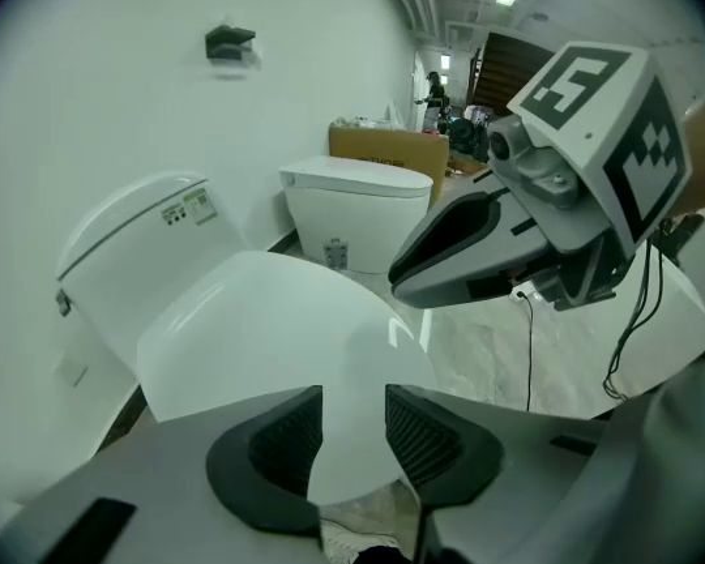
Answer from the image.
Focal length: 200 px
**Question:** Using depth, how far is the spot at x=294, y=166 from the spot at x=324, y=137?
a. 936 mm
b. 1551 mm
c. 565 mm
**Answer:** c

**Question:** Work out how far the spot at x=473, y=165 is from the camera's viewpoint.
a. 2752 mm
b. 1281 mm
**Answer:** a

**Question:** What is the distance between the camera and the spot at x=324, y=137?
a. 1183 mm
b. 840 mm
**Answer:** a

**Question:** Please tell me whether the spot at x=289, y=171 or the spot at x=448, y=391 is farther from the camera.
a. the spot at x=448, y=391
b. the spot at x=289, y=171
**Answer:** b

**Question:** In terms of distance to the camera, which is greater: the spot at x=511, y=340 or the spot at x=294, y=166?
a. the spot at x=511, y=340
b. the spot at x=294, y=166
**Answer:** b

